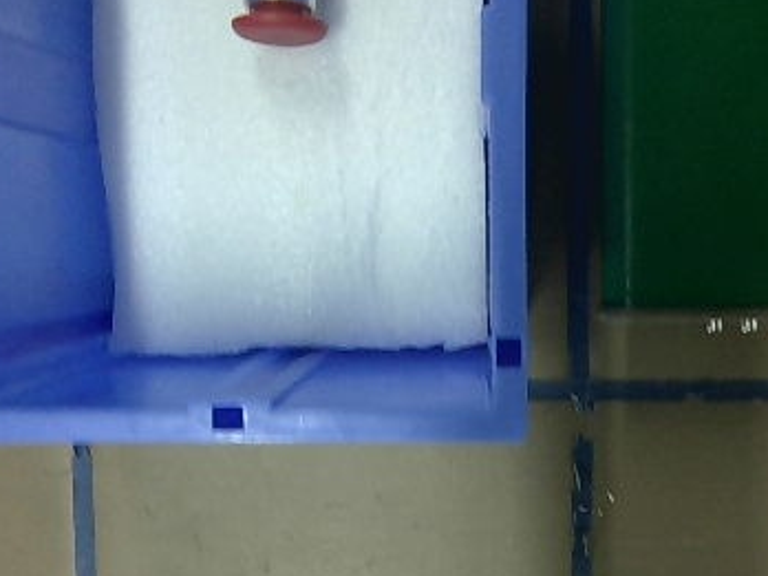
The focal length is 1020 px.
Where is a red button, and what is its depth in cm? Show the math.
Location: (274, 20)
Endpoints: (232, 23), (323, 23)
Size in the image = 323 - 232 = 91 px
True size ~ 3.6 cm
Distance from the camera = focal length * true size / size in the image = 1020 * 3.6 / 91 = 40.4 cm
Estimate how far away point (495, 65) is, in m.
0.332
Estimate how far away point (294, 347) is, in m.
0.452
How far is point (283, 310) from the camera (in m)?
0.448
